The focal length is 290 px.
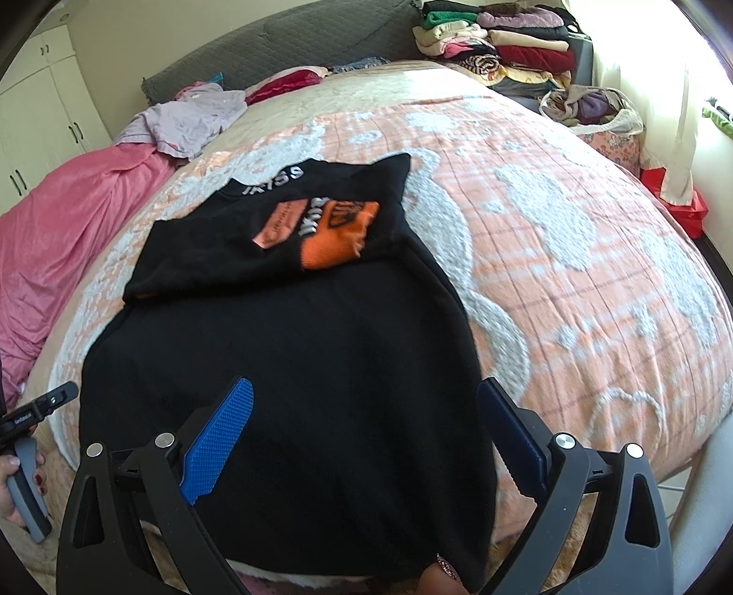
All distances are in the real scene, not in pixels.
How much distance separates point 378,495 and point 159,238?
0.411m

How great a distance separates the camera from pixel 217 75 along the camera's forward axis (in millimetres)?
1363

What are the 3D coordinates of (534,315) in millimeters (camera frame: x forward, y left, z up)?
(179, -119, -12)

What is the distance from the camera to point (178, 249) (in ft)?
0.979

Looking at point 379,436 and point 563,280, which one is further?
point 563,280

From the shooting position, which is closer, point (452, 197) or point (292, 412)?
point (292, 412)

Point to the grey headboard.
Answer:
[293,47]

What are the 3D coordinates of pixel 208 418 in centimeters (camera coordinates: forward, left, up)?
(7.8, 5.2, -4.0)

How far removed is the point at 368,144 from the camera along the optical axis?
428mm

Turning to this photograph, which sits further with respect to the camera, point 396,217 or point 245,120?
point 245,120

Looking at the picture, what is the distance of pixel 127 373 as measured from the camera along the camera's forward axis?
0.200 m

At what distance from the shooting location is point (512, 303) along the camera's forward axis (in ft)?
0.618

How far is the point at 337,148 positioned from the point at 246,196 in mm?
183

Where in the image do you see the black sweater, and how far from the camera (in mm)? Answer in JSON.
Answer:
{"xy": [293, 369], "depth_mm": 185}

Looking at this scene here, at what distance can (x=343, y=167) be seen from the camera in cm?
35.5

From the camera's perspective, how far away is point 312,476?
0.146 meters

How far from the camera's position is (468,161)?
334mm

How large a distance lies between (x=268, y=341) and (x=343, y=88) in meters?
1.074

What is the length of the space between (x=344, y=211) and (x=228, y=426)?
0.219m
